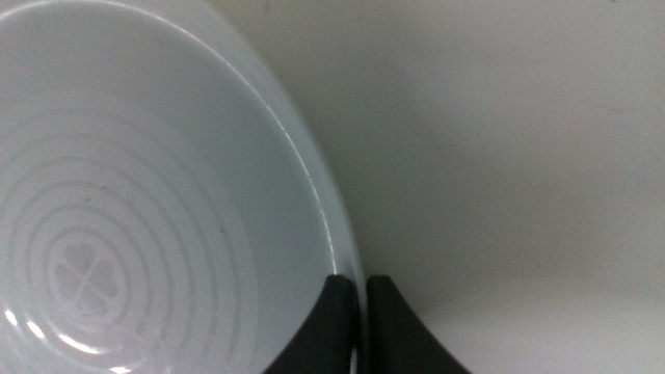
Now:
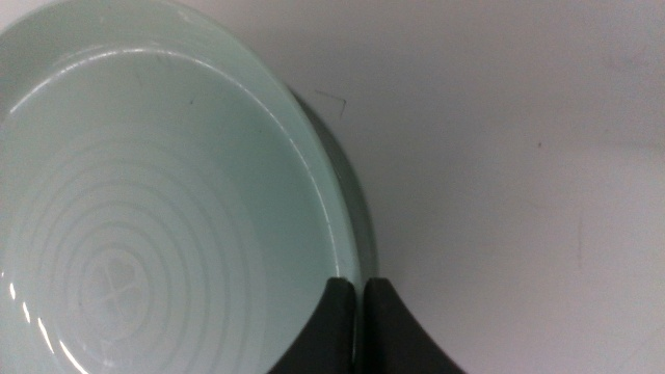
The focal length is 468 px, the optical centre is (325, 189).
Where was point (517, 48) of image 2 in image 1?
out of view
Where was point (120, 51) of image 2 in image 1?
out of view
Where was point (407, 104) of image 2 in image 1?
out of view
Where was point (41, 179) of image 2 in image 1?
out of view
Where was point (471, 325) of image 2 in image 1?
[519, 293]
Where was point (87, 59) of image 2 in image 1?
out of view
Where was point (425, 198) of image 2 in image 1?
[420, 104]
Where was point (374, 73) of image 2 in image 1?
out of view
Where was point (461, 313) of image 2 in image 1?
[502, 275]
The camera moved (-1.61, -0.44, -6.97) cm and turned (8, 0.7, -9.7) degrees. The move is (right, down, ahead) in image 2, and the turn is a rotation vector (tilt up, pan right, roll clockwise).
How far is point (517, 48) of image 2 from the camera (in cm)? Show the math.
In image 1: out of view, so can't triangulate
Depth ≈ 17.6 cm
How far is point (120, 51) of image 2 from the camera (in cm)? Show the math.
In image 1: out of view, so can't triangulate
Depth ≈ 18.2 cm
